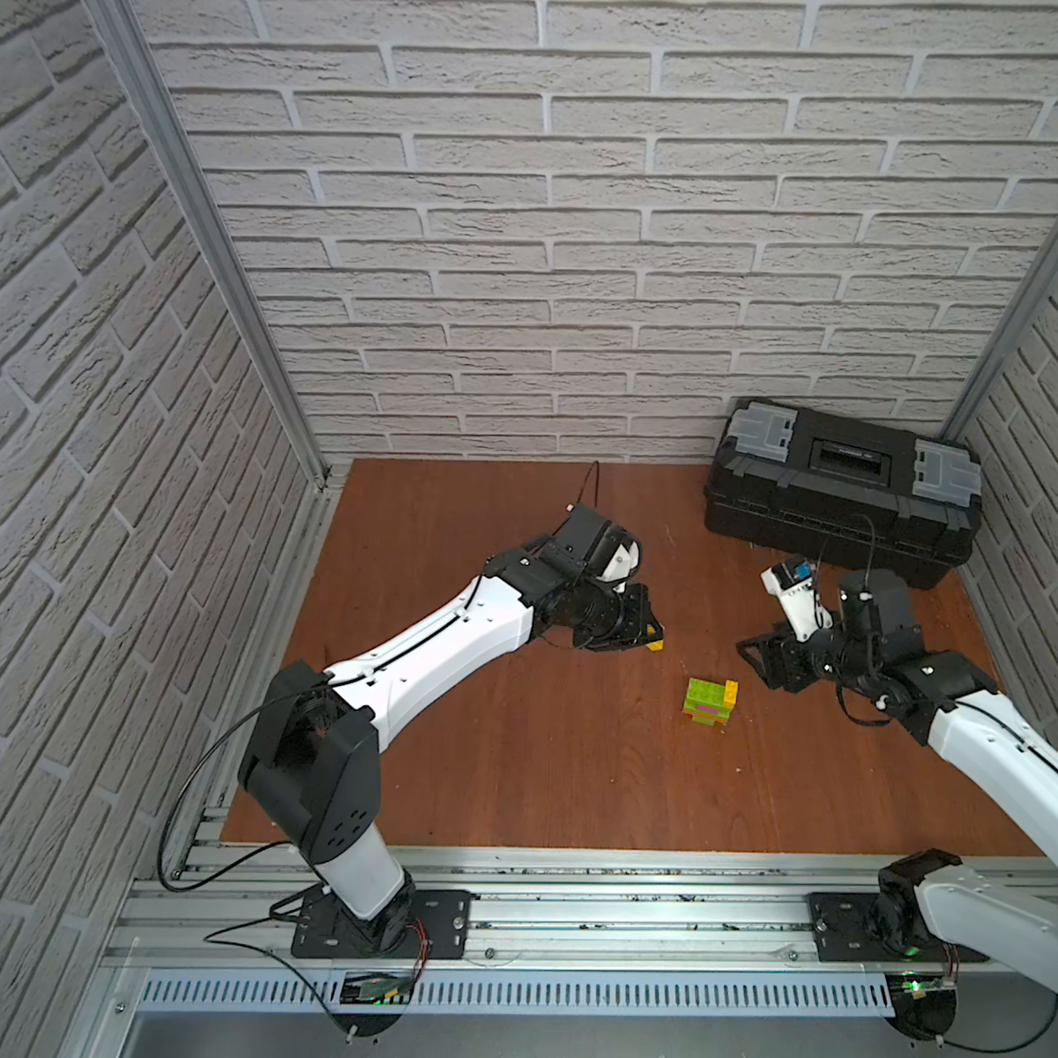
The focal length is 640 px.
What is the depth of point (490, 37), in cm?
73.2
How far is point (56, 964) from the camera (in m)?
0.670
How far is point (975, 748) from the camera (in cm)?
52.1
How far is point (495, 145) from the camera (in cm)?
82.1
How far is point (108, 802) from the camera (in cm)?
73.5
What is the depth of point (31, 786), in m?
0.629
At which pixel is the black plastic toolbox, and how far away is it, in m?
(779, 473), 0.998 m
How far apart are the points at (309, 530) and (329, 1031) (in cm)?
77.6
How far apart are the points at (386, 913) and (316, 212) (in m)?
0.886
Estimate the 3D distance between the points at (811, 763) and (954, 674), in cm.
36.5
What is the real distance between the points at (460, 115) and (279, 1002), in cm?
106.2
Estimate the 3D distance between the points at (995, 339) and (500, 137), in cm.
81.3
